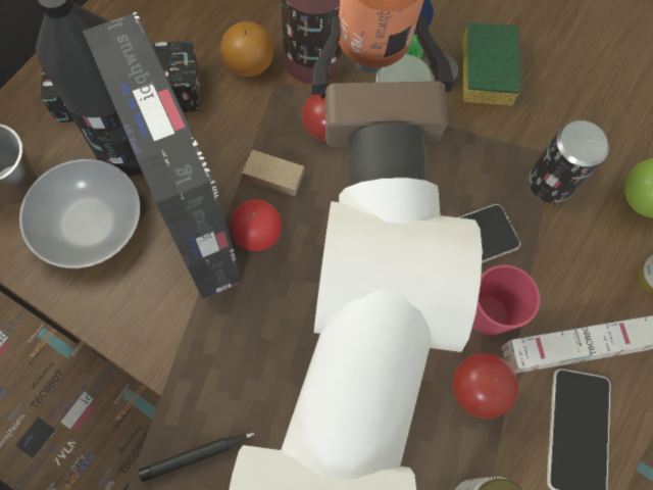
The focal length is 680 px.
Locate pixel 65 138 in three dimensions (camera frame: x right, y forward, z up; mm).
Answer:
(-366, 960, 150)

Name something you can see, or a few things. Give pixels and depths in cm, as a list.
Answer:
- phone (579, 432): 83.7 cm
- box (272, 173): 92.9 cm
- can (568, 160): 84.3 cm

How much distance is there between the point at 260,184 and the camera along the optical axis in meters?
0.942

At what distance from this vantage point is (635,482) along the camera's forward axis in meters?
1.644

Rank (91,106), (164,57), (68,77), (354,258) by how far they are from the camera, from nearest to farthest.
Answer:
(354,258) → (68,77) → (91,106) → (164,57)

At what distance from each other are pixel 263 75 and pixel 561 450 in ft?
2.139

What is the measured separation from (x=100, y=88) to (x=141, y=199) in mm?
212

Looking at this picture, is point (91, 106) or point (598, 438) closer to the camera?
point (91, 106)

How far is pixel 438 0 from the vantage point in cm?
106.7

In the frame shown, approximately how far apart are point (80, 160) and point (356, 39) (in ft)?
1.571

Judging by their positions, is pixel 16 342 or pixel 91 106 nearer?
pixel 91 106

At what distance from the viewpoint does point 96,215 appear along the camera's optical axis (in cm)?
91.6

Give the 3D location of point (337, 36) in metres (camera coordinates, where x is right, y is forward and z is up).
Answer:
(0.009, 0.588, 0.180)

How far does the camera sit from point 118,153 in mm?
881

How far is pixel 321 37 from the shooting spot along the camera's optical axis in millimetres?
905

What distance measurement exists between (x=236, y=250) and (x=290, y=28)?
0.304 meters

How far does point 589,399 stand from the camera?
2.792 feet

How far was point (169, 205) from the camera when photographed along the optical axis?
2.013 feet
